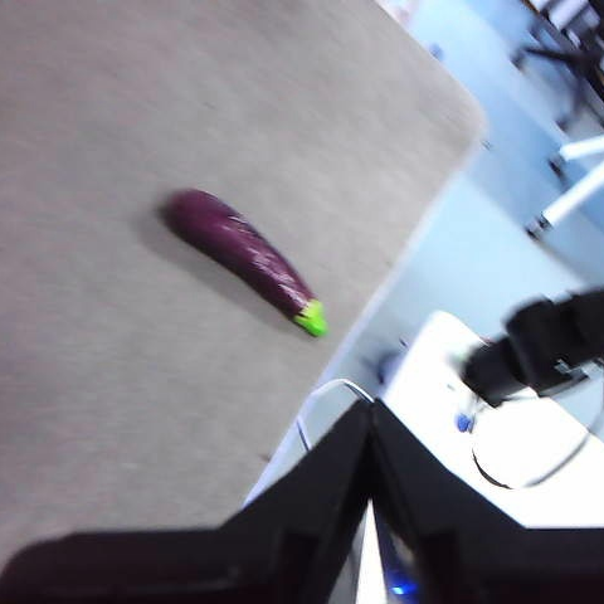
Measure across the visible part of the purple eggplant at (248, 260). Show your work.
Physical size ≈ 4.1 cm
Edge pixels: (237, 276), (265, 239)
Apparent size = √((265 − 237)² + (276 − 239)²) = 46 px
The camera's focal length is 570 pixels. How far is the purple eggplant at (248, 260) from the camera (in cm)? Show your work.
Distance = focal length × physical size ÷ apparent size = 570 × 4.1 ÷ 46 = 50.8 cm
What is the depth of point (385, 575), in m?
0.108
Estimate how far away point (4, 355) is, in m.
0.382
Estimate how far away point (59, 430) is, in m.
0.381
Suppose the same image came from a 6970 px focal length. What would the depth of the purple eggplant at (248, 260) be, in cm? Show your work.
Distance = focal length × physical size ÷ apparent size = 6970 × 4.1 ÷ 46 = 621.2 cm
